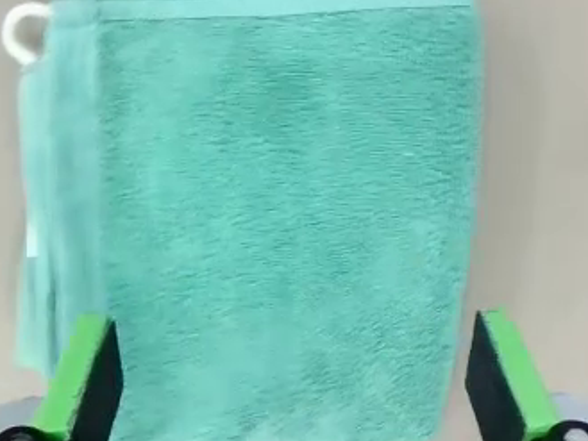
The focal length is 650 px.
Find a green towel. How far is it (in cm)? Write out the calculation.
Position in the image: (252, 133)
Edges: (28, 206), (472, 215)
Span in pixels = sqrt((472 - 28)^2 + (215 - 206)^2) = 444 px
Actual span: about 16.9 cm
Depth = focal length * actual span / span in pixels = 650 * 16.9 / 444 = 24.7 cm
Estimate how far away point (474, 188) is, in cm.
23.6
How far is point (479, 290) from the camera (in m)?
0.263
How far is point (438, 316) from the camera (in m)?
0.240
